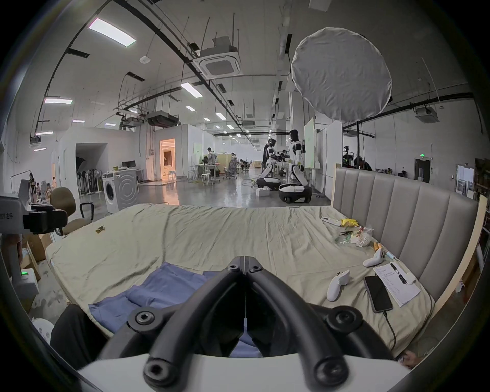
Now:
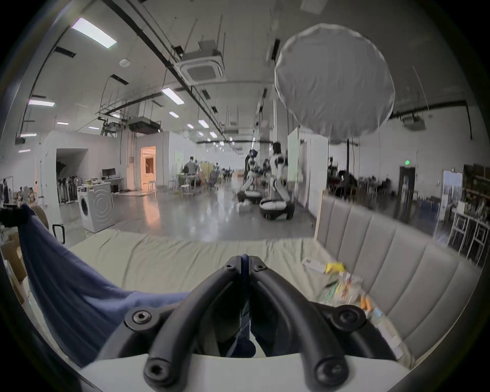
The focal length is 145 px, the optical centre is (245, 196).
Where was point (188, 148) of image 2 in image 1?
[206, 140]
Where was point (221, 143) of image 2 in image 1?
[238, 135]
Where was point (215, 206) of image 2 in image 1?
[233, 195]
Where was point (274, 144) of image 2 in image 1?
[291, 131]
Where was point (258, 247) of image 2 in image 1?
[282, 211]
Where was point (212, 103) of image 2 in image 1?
[228, 96]
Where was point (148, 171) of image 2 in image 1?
[166, 163]
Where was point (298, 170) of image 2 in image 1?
[315, 157]
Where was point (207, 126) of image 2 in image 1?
[225, 119]
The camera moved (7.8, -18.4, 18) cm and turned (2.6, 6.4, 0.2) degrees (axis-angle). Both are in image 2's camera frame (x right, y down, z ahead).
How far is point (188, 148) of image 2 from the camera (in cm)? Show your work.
Match in image 1: (206, 140)
Lens distortion: small
With the camera's turn undone = (206, 140) rotated by (-2.6, -6.4, -0.2) degrees = (189, 146)
Parallax in y = 146 − 148 = -2 px, too small to triangulate
Estimated depth ≈ 724.3 cm
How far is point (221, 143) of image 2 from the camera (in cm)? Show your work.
Match in image 1: (238, 135)
Lens distortion: small
With the camera's turn undone = (238, 135) rotated by (-2.6, -6.4, -0.2) degrees = (222, 142)
Parallax in x = 222 − 221 = 1 px, too small to triangulate
Estimated depth ≈ 738.5 cm
